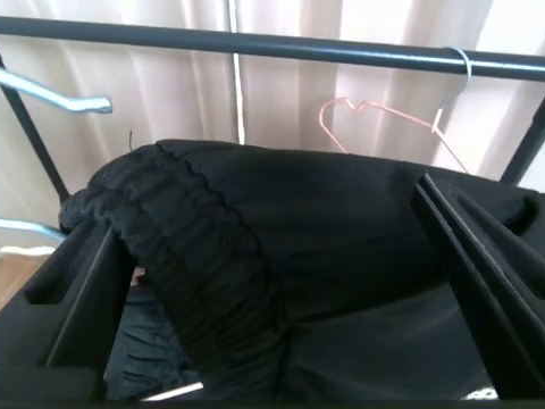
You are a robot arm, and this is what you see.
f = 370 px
Of the surface at x=480, y=26 and the surface at x=0, y=239, the one farther from the camera is the surface at x=0, y=239.
The camera sees the surface at x=277, y=68 at a depth of 0.673 metres.
Checking the surface at x=253, y=22 against the surface at x=0, y=257, the one with less depth is the surface at x=253, y=22.
